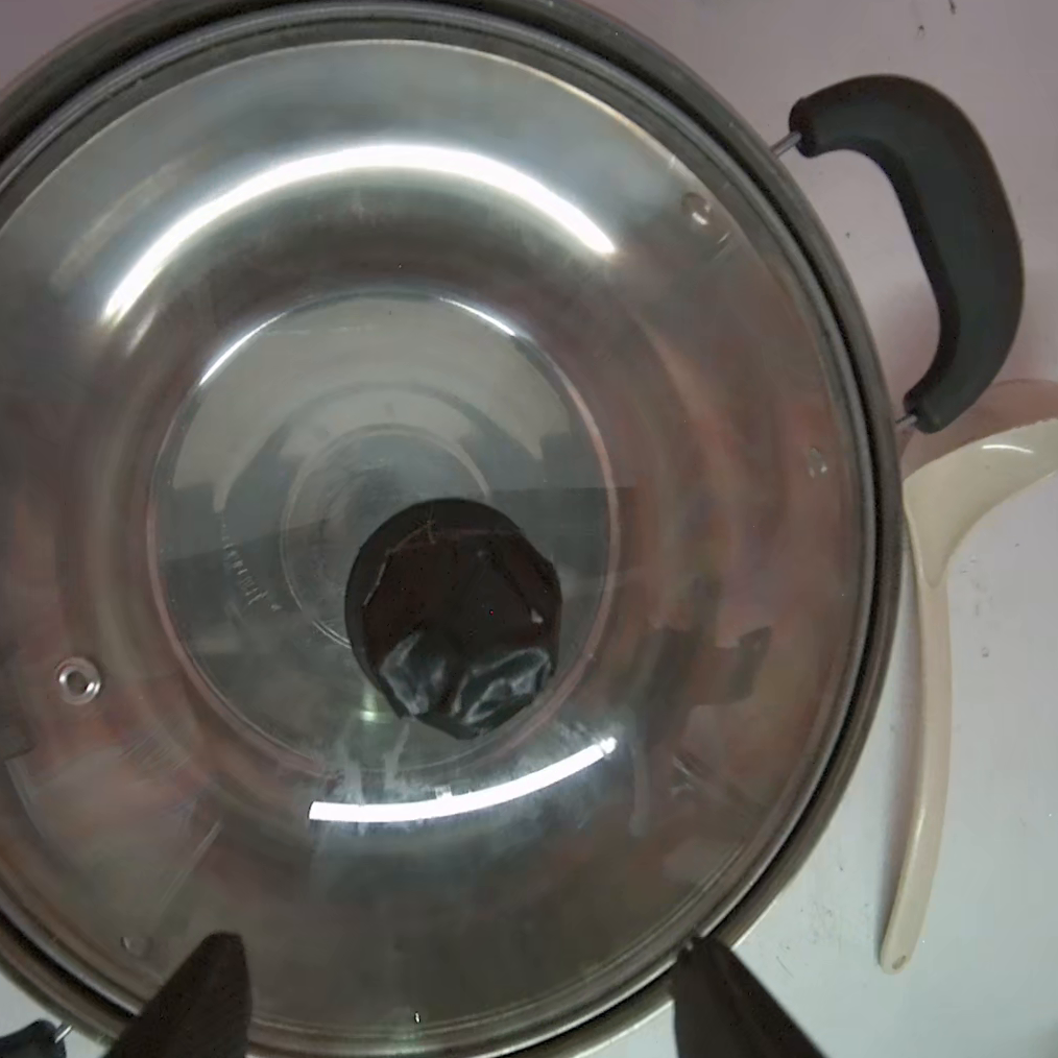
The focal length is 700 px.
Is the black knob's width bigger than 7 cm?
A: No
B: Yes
A
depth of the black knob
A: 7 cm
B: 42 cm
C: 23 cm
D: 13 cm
D
